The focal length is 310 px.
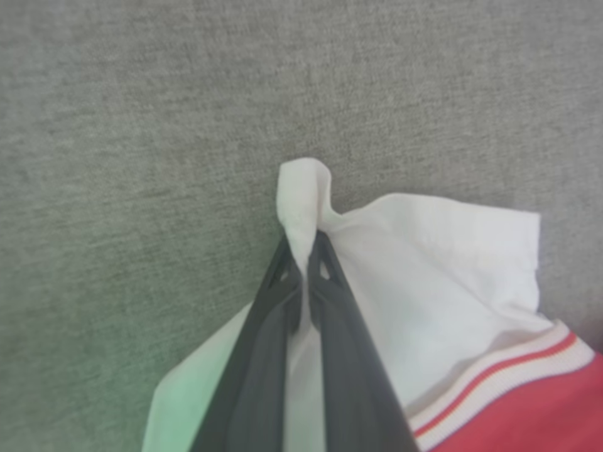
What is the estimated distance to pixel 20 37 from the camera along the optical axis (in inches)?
2.84

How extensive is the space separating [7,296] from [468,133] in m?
0.137

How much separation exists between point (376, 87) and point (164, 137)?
0.192 feet

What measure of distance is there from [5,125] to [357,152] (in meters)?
0.089

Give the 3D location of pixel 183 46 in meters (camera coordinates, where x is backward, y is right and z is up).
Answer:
(-0.077, -0.029, 0.045)

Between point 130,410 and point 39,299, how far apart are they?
41 millimetres

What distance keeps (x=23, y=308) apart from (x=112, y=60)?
0.069 metres

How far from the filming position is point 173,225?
85 mm

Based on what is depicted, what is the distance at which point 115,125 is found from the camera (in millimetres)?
78

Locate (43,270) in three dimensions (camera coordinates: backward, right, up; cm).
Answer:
(-8.3, -6.8, -1.2)

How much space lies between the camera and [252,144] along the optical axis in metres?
0.083

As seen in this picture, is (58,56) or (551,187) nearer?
(58,56)

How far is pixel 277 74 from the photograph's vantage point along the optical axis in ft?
0.264

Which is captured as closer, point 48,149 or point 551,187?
point 48,149

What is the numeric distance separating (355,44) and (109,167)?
0.238 feet

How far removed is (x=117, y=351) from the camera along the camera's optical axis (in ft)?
0.296

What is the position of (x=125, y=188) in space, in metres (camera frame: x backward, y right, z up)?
(-0.082, -0.045, 0.010)

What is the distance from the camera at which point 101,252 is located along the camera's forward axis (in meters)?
0.084

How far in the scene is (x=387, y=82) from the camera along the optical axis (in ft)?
0.276

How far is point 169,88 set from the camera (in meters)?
0.078

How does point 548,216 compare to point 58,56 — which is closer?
point 58,56
